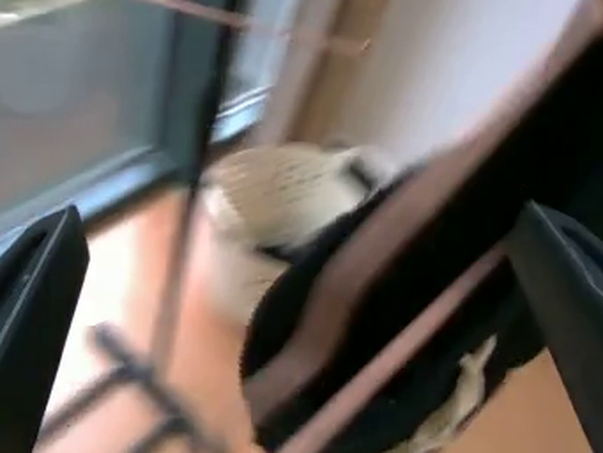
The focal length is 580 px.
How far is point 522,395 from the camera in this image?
1.46 metres

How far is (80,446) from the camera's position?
3.618 ft

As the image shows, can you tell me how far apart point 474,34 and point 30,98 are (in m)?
1.00

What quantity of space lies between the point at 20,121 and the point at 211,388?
2.284ft

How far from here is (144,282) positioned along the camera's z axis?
139.3 cm

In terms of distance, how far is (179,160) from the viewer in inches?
62.93

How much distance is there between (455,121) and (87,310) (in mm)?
1026

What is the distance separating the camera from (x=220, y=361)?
1.31 meters

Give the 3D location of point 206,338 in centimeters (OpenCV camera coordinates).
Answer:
(-22.3, 26.3, 133.6)

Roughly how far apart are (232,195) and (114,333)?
418 mm

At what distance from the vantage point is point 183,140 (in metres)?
1.55

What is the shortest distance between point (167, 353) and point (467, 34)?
1.02 metres

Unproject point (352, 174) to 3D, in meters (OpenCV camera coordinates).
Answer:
(0.124, -0.126, 1.403)

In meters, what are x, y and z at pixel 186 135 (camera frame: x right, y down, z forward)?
(-0.305, -0.244, 1.532)

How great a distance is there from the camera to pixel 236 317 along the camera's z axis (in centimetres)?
135.5

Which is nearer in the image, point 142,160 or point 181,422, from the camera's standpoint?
point 181,422

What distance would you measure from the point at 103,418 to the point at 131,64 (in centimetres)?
79.1

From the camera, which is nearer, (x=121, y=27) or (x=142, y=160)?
(x=121, y=27)

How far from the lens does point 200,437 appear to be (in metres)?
1.17

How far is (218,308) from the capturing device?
4.576ft

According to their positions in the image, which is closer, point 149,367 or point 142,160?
point 149,367
